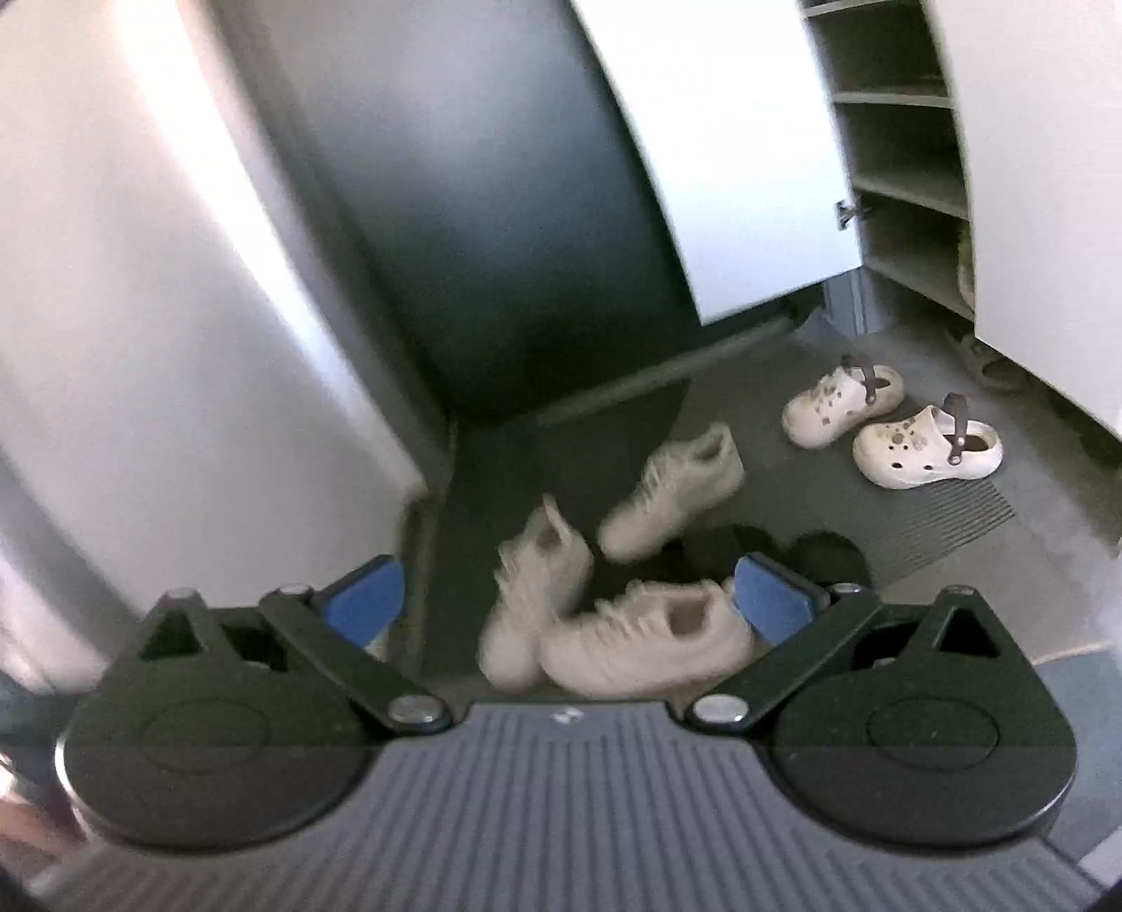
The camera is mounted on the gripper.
For someone standing opposite the camera and facing it, is the white sneaker at 691,476 to their left or right of the white slide sandal at 937,445? Answer: right
Which of the white slide sandal at 937,445 or the white sneaker at 691,476 would a right-to-left scan of the image pass over second? Answer: the white sneaker
